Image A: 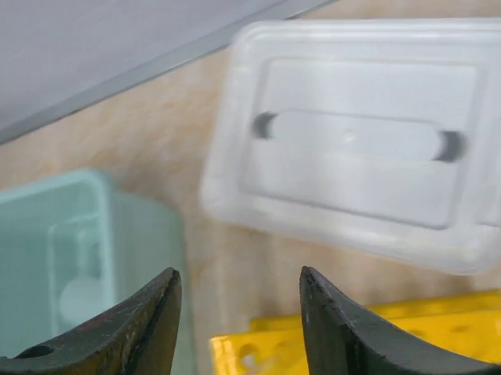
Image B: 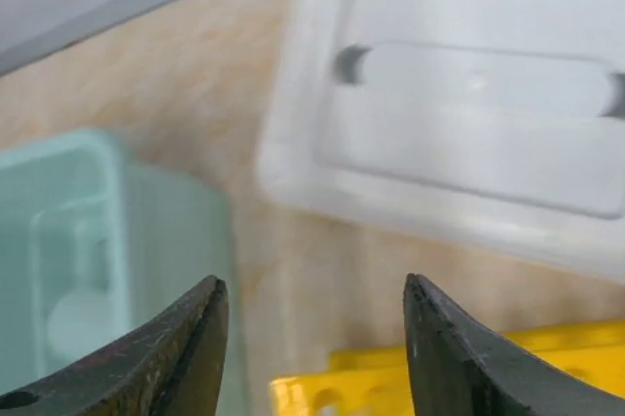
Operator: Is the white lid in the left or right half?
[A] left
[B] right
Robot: [B]
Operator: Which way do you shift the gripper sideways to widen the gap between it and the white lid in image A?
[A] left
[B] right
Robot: [A]
